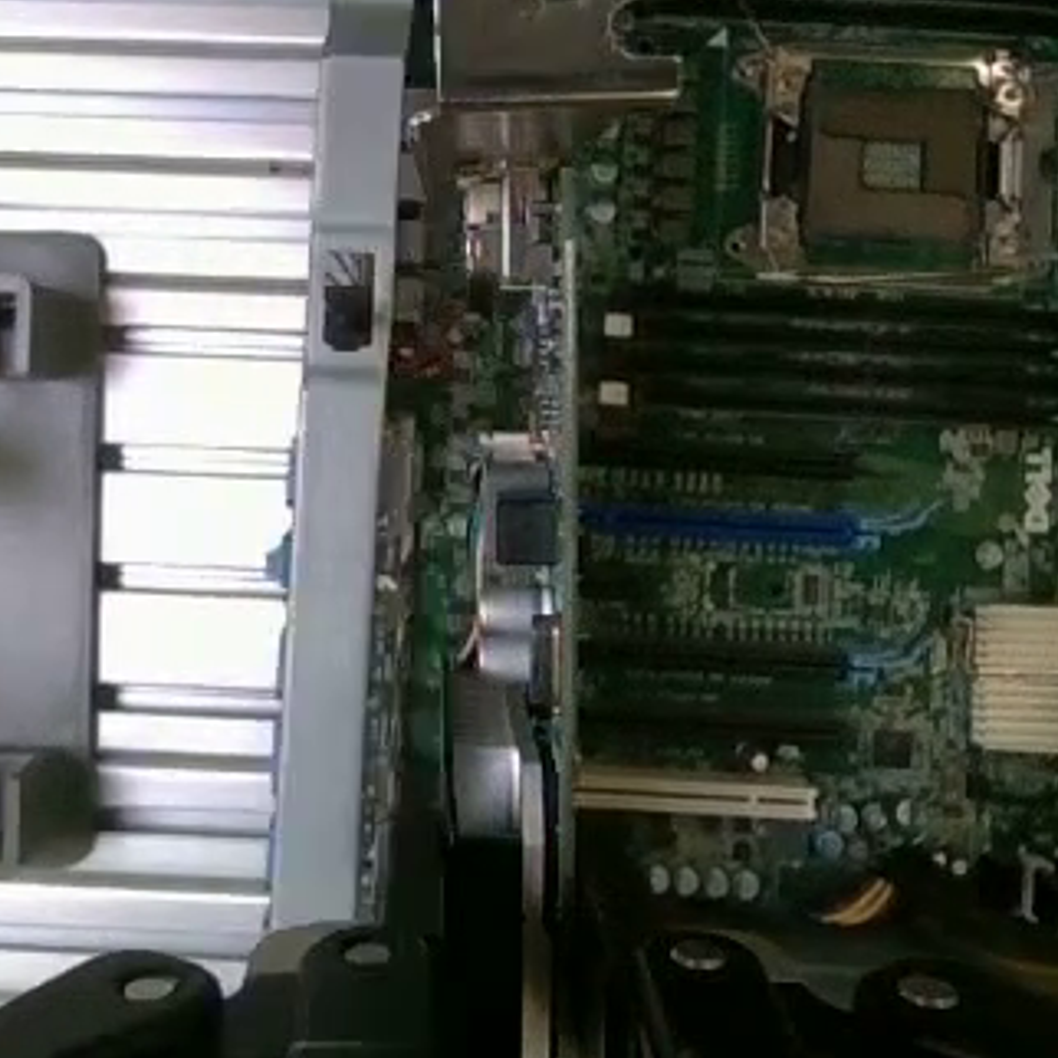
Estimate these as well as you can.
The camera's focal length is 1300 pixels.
Query: What would you say the width of the CPU socket at (898,156) is? Reply in plain English.
Result: 8.6 centimeters
Query: What's the distance to the CPU socket at (898,156) from the camera position? Reply in plain English.
Result: Approximately 40.8 centimeters.
